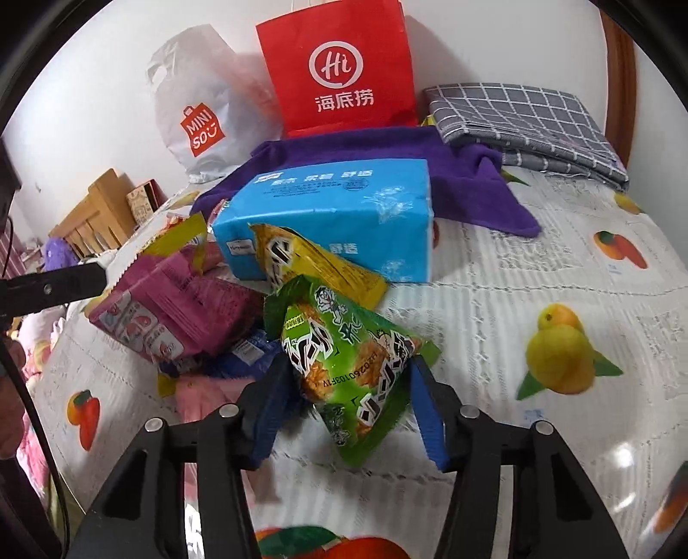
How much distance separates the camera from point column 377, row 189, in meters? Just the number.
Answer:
0.151
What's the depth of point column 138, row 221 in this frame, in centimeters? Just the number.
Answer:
70.1
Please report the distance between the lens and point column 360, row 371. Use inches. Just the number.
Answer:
3.8
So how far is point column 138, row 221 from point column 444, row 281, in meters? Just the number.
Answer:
1.008
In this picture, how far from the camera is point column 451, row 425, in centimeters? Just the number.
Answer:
6.9
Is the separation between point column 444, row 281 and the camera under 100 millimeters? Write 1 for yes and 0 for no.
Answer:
0
